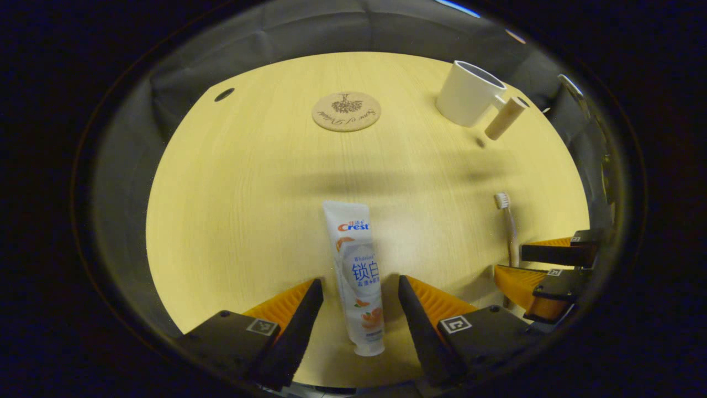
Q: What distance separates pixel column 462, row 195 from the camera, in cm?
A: 18.8 centimetres
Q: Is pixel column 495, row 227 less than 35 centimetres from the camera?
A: Yes
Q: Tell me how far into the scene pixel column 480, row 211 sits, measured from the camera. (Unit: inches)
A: 7.2 inches
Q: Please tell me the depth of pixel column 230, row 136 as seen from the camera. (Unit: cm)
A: 21.3 centimetres
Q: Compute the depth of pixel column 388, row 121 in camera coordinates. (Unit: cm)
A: 21.6 centimetres
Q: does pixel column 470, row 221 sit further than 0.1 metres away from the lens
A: Yes
